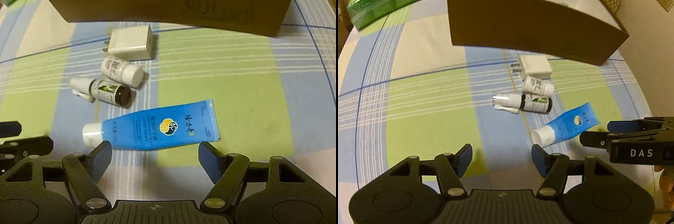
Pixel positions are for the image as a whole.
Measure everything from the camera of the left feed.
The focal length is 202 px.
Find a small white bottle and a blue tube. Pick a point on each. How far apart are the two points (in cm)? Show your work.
Small white bottle: at (122, 71), depth ≈ 22.5 cm
Blue tube: at (156, 130), depth ≈ 20.5 cm
Difference across the image ≈ 7.3 cm
Depth difference = 22.5 - 20.5 = 2.0 cm
Straight-line distance = sqrt(difference across the image^2 + depth difference^2) = sqrt(7.3^2 + 2.0^2) = 7.6 cm
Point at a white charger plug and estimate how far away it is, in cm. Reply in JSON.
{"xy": [130, 42], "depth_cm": 24.0}
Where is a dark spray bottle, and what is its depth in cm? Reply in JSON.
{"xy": [107, 93], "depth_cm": 22.0}
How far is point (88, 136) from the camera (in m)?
0.199
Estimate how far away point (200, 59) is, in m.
0.238
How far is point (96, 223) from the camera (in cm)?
4.7
